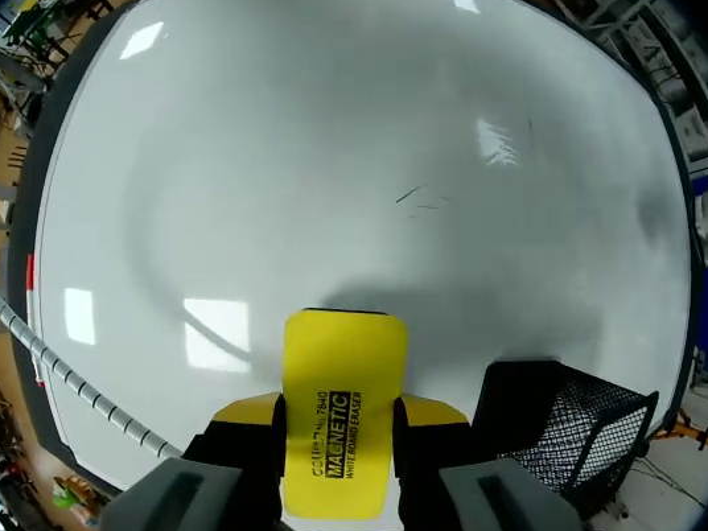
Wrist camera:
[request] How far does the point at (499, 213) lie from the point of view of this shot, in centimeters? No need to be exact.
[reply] 16cm
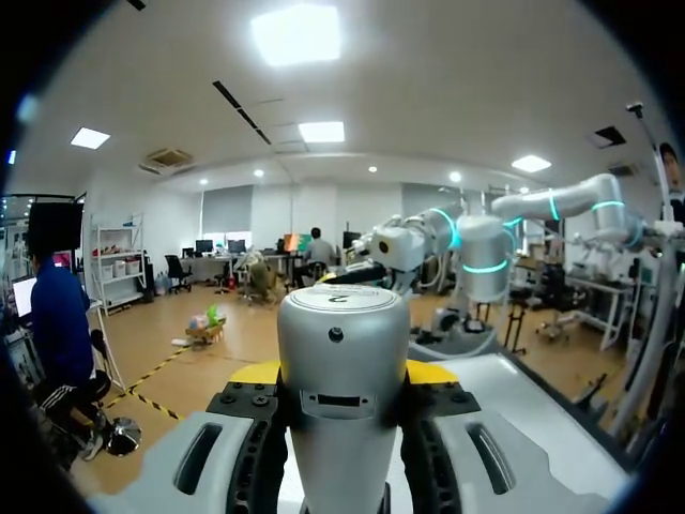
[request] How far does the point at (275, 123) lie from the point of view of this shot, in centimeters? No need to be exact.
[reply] 244cm
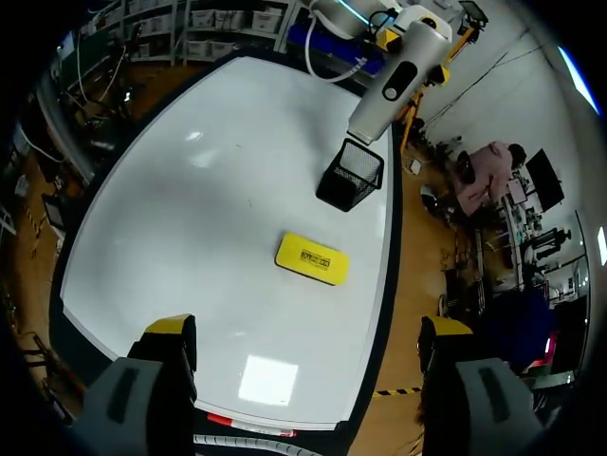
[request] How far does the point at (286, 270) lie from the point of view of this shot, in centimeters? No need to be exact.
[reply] 30cm
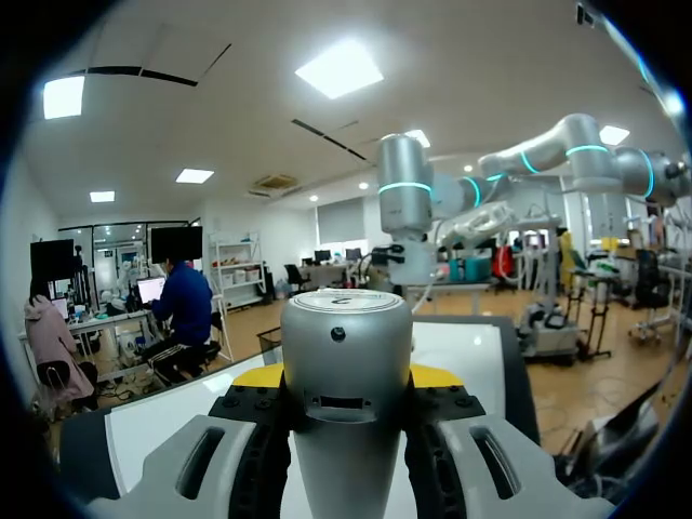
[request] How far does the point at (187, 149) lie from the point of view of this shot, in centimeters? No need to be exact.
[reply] 221cm
